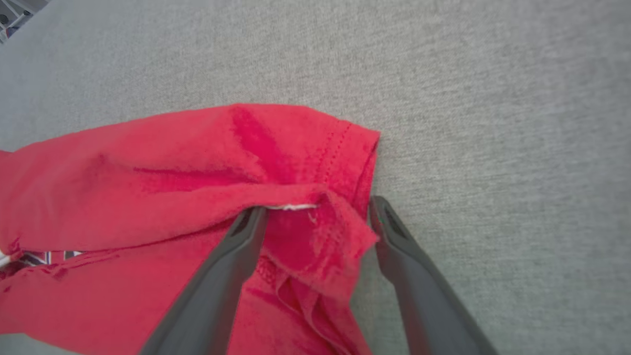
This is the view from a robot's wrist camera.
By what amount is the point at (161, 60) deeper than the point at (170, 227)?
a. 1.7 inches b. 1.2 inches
a
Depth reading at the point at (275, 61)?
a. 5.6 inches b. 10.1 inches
a
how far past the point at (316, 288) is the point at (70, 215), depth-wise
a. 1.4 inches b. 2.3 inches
b
